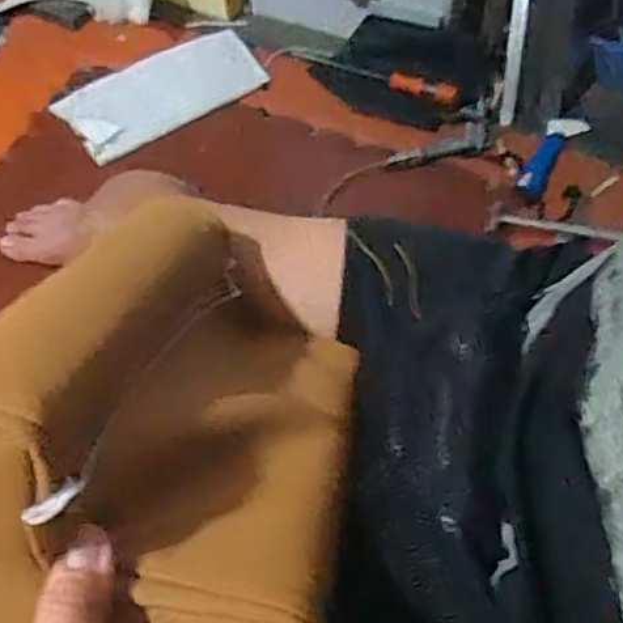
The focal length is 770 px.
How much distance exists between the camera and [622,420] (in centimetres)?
30.3

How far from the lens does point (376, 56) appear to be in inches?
46.49

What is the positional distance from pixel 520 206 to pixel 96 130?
587mm

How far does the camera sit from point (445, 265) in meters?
0.52

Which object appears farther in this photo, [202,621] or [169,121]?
[169,121]

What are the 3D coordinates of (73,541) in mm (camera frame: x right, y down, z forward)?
(-91, 88, 289)

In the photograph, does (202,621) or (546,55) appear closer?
(202,621)

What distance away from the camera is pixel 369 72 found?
3.849 ft

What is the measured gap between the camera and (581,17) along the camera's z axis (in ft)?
3.88

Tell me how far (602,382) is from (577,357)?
5.9cm

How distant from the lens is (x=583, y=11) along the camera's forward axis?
46.50 inches

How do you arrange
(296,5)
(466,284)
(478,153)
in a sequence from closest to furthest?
(466,284) < (478,153) < (296,5)

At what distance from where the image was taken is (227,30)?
1219mm

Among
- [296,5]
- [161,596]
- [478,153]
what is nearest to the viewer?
[161,596]

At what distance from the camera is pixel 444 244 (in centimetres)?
53.8

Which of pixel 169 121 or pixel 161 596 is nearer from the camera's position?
pixel 161 596

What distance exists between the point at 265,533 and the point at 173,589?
0.05 meters

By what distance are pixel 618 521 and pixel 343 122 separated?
0.89 metres

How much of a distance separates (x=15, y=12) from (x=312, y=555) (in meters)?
1.15

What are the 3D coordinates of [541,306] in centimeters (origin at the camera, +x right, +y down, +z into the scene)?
(13.0, -0.2, 43.0)

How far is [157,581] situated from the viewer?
0.973 feet

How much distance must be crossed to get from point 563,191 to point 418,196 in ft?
0.66

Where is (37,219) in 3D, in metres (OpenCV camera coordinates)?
(-0.342, -0.112, 0.983)
